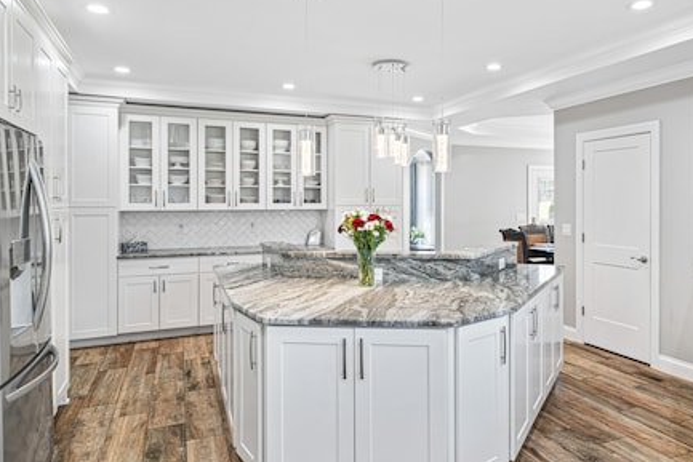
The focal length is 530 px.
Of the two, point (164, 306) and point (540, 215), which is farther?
point (540, 215)

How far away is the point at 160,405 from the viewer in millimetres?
3770

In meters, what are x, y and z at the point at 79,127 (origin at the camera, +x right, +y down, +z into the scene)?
(-2.46, -0.97, 5.22)

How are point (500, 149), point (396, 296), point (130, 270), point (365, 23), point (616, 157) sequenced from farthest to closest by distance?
1. point (500, 149)
2. point (130, 270)
3. point (616, 157)
4. point (365, 23)
5. point (396, 296)

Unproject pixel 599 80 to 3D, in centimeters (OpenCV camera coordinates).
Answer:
(210, -125, 416)

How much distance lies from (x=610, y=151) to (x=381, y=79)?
218cm

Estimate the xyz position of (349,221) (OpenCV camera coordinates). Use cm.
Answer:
(3, -6, 307)

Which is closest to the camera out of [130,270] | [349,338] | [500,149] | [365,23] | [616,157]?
[349,338]

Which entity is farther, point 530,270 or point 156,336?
point 156,336

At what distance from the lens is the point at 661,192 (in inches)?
155

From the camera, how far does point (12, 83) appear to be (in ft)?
8.65

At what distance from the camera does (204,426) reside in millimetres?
3389

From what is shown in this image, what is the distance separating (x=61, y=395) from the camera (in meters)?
3.74

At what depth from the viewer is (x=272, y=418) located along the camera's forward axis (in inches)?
94.5

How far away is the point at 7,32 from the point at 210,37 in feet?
4.83

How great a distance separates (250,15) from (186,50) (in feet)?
3.34

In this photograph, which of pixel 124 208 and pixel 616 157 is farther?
pixel 124 208

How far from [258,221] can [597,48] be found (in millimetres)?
4082

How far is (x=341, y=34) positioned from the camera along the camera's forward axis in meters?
3.72

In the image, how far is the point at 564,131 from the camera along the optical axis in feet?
16.2

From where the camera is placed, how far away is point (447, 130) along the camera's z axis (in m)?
3.18

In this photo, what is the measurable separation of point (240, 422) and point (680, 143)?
11.8ft

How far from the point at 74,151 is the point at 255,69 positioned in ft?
6.19
